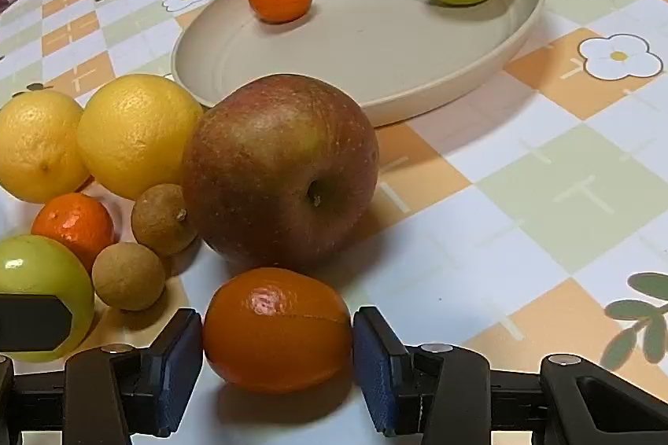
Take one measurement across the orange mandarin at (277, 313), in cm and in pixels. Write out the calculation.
True size ~ 3.2 cm
Endpoints: (277, 268), (277, 395)
Apparent size = 395 - 268 = 127 px
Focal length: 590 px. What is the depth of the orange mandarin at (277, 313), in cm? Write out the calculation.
Distance from the camera = focal length * true size / apparent size = 590 * 3.2 / 127 = 14.9 cm
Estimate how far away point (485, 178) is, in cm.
21.0
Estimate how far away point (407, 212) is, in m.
0.210
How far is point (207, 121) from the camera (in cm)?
19.1
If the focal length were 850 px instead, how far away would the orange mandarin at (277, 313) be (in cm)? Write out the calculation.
Distance from the camera = focal length * true size / apparent size = 850 * 3.2 / 127 = 21.4 cm
